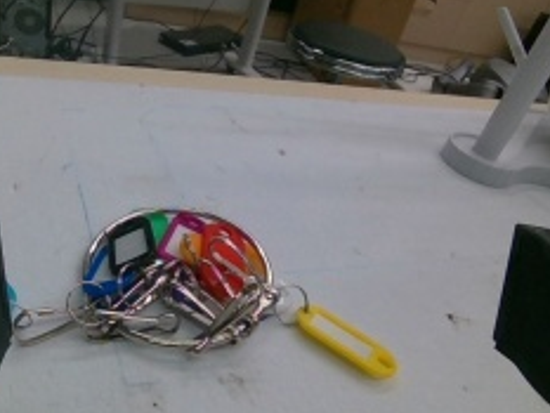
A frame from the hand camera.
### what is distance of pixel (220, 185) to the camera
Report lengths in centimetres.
About 30.8 cm.

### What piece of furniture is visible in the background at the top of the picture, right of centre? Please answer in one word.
Stool

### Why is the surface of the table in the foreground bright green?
The surface of the table is not bright green; it is white or pale grey.

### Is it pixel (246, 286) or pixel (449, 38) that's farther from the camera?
Pixel (449, 38).

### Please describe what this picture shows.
The picture shows a metal ring holding colourful plastic tags and metal clips on a white tabletop, with dark gripper fingers at the edges and a cluttered room in the background.

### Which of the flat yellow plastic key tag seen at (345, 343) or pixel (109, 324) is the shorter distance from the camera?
Pixel (109, 324).

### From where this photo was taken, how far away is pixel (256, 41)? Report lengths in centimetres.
About 213.0 cm.

